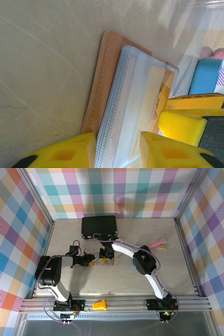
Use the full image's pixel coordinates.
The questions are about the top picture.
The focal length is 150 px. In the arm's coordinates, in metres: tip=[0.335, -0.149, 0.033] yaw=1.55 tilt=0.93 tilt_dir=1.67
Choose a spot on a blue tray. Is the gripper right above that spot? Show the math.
Blue tray: at (205, 76)
Where the gripper would land: (111, 136)
Offset right in the image ≈ 0.291 m
Offset up in the image ≈ -0.029 m (as if seen from straight overhead; perspective puts the point's pixel above the landing spot)
Image right, in the arm's axes = (cos(yaw), sin(yaw)) = (cos(1.55), sin(1.55)) = (0.021, 1.000)
Image up, in the arm's axes = (-sin(yaw), cos(yaw)) = (-1.000, 0.021)
Move = offset right * image right + offset up * image up = 0.291 * (0.021, 1.000) + (-0.029) * (-1.000, 0.021) = (0.035, 0.290) m
Target = tip + move = (0.335, -0.149) + (0.035, 0.290) = (0.370, 0.141) m
Distance to move = sqrt(0.035^2 + 0.290^2) = 0.292 m
Lined up (within 0.02 m)? 0.292 >= 0.02, so no
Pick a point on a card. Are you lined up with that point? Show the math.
Card: at (167, 85)
Where the gripper would land: (111, 136)
Offset right in the image ≈ 0.090 m
Offset up in the image ≈ 0.009 m
Image right, in the arm's axes = (cos(yaw), sin(yaw)) = (cos(1.55), sin(1.55)) = (0.021, 1.000)
Image up, in the arm's axes = (-sin(yaw), cos(yaw)) = (-1.000, 0.021)
Move = offset right * image right + offset up * image up = 0.090 * (0.021, 1.000) + 0.009 * (-1.000, 0.021) = (-0.007, 0.090) m
Target = tip + move = (0.335, -0.149) + (-0.007, 0.090) = (0.328, -0.059) m
Distance to move = sqrt((-0.007)^2 + 0.090^2) = 0.090 m
Lined up (within 0.02 m)? 0.090 >= 0.02, so no
